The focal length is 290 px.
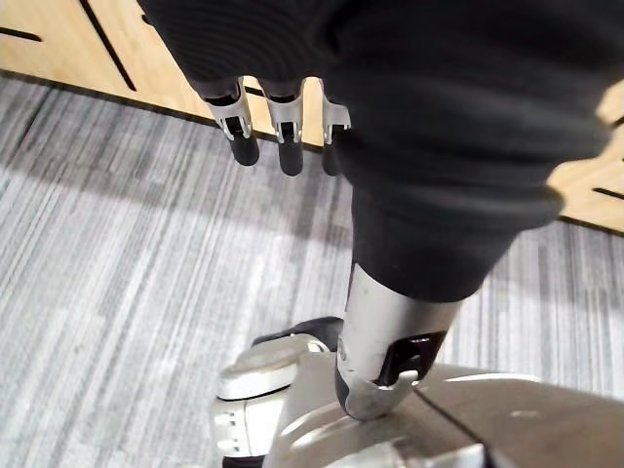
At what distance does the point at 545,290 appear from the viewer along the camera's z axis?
65.9cm

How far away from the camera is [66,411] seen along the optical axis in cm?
46.7

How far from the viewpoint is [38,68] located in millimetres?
554

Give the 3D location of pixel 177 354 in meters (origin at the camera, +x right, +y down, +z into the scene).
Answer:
(-0.247, 0.194, 0.513)

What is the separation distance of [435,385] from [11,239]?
71.9 centimetres

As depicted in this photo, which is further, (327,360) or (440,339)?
(327,360)

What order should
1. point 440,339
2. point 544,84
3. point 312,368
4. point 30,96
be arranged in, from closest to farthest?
point 544,84
point 440,339
point 312,368
point 30,96

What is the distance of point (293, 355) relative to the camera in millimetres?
217

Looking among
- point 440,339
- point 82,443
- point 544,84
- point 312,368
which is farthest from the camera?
point 82,443

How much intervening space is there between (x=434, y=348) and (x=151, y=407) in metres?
0.565

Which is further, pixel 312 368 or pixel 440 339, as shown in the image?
pixel 312 368

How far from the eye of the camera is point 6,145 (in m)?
0.562

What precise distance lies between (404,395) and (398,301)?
41 mm

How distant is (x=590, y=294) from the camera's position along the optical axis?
67.5cm

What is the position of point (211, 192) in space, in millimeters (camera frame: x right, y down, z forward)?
(-224, -103, 604)

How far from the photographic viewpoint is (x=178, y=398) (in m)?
0.495

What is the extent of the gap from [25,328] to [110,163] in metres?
0.325

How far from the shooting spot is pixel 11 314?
489mm

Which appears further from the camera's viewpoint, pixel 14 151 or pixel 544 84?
pixel 14 151

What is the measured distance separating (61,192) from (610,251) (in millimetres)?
1210

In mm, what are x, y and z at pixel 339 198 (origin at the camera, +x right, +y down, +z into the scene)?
(43, -98, 648)

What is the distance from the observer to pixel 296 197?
2.073 ft

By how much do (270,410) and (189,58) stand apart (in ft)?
0.622
